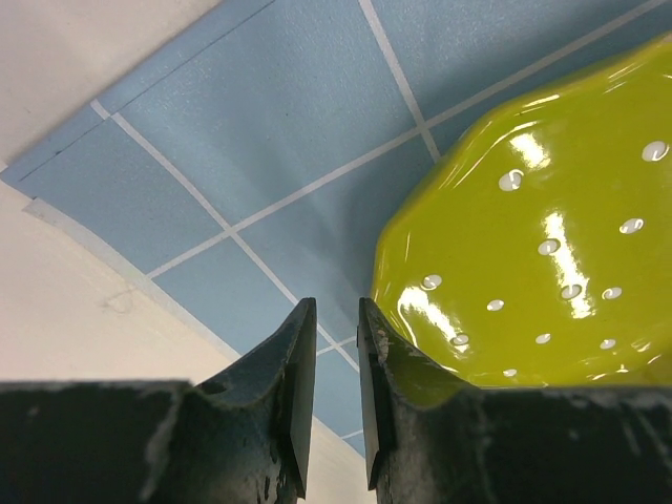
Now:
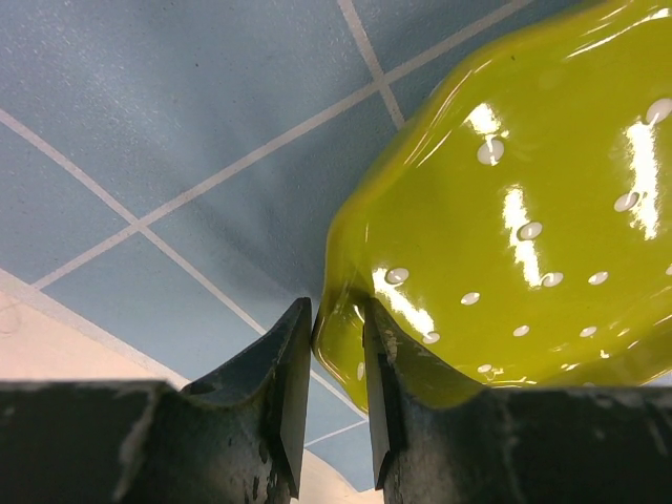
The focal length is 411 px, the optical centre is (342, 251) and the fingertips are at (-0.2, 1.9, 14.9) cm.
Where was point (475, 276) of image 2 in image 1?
[499, 286]
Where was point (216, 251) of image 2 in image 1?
[286, 255]
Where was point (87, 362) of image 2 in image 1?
[175, 343]
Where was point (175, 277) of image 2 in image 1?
[253, 275]
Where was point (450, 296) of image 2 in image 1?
[477, 302]
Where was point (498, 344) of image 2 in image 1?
[522, 350]
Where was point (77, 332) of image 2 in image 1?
[172, 316]
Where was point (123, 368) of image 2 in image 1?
[201, 349]
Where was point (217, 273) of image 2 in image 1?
[285, 274]
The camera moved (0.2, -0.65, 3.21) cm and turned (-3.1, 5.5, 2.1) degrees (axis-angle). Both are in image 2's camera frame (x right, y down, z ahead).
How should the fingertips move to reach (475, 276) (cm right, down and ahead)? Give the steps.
Same point in image 1: (499, 286)
Lens distortion: small
Corrected for the turn = (499, 286) rotated by (3.1, -5.5, -2.1) degrees = (456, 258)
Parallax in x = 456 - 475 = -19 px
Pixels from centre = 456 - 342 = 114 px
Depth = (focal length * move right - pixels from centre * move ahead) / parallax = (411 * 0.2 - 114 * 3.21) / (-19) = (82.2 - 365.94) / (-19) = -283.74 / (-19) = 14.9 cm
Right of the camera = (x - centre x) * depth / focal length = (475 - 342) * 14.9 / 411 = 4.8 cm
Down from the camera = (y - centre y) * depth / focal length = (276 - 251) * 14.9 / 411 = 0.9 cm
Offset = (right, down, depth) - fingertips = (4.8, 0.9, 14.9) - (-0.2, 1.9, 14.9) = (5.0, -1.0, 0.0) cm
Between the fingers? no
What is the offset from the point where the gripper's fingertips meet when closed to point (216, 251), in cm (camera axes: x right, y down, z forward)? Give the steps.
Same point in image 1: (286, 255)
Lens distortion: small
Corrected for the turn = (286, 255) rotated by (3.1, -5.5, -2.1) degrees = (245, 235)
Parallax in x = 245 - 216 = 29 px
Pixels from centre = 245 - 342 = -97 px
Depth = (focal length * move right - pixels from centre * move ahead) / parallax = (411 * 0.2 - (-97) * 3.21) / 29 = (82.2 - (-311.37)) / 29 = 393.57 / 29 = 13.6 cm
Right of the camera = (x - centre x) * depth / focal length = (216 - 342) * 13.6 / 411 = -4.2 cm
Down from the camera = (y - centre y) * depth / focal length = (251 - 251) * 13.6 / 411 = 0.0 cm
Offset = (right, down, depth) - fingertips = (-4.2, 0.0, 13.6) - (-0.2, 1.9, 14.9) = (-4.0, -1.9, -1.3) cm
Between the fingers? no
